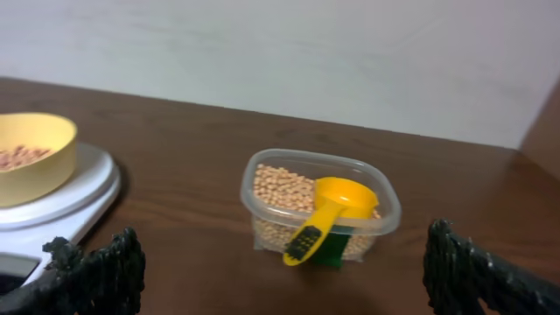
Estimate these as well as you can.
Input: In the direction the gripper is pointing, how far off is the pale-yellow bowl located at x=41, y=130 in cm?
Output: 22.9 cm
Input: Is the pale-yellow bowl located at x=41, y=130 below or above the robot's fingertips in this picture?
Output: above
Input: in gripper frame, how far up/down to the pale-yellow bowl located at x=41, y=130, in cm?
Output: 3.6 cm down
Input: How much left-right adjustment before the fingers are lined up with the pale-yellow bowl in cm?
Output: 27.0 cm to the left
